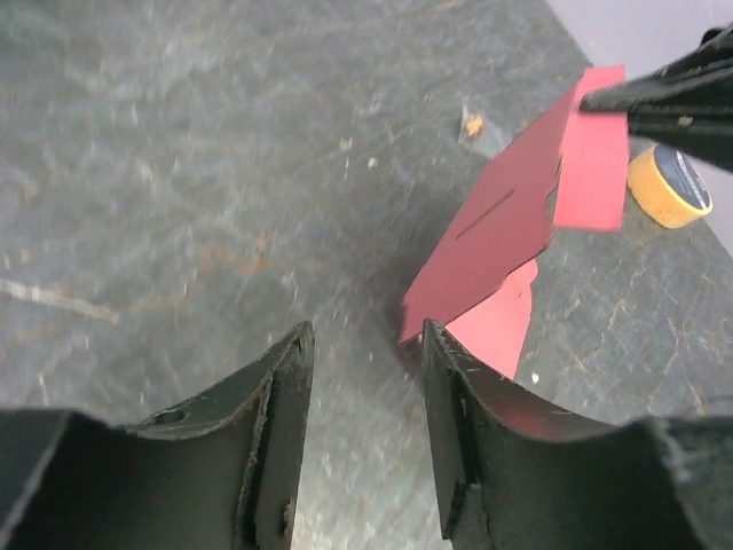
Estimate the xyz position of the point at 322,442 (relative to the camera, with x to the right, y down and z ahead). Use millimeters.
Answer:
(-27, 88, 237)

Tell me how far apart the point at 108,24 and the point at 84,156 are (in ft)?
0.35

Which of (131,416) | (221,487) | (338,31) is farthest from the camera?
(338,31)

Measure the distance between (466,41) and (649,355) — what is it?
0.38 m

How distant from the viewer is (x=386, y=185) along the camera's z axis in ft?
1.13

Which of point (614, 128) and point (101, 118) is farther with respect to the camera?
point (101, 118)

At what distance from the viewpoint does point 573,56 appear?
2.109 feet

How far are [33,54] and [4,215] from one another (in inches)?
4.27

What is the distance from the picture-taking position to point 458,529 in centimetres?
8.7

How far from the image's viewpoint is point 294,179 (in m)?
0.30

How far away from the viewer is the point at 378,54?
1.359ft

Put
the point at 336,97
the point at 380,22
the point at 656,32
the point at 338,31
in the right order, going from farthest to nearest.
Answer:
the point at 656,32
the point at 380,22
the point at 338,31
the point at 336,97

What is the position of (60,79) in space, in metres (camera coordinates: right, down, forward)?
(-0.180, -0.113, 0.256)

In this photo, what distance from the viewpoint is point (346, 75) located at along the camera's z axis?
37.9 centimetres

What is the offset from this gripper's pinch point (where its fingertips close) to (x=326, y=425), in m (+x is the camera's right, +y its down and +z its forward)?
(-0.023, 0.061, 0.093)

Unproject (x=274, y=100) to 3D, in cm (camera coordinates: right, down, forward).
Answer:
(-7.3, -12.8, 32.7)

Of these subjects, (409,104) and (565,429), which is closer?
(565,429)

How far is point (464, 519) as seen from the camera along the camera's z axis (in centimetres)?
8.2

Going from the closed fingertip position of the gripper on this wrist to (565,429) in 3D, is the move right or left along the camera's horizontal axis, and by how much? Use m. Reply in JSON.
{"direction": "right", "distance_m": 0.031}

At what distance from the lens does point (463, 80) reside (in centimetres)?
46.5

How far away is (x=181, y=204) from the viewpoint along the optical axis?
25.8 cm

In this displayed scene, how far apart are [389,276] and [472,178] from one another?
149mm

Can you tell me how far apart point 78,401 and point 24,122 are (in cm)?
15.3

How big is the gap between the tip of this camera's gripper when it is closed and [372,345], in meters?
0.13

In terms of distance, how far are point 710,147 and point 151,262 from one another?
0.27 metres

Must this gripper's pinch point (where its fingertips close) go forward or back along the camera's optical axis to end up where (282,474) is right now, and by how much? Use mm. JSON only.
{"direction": "back", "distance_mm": 54}
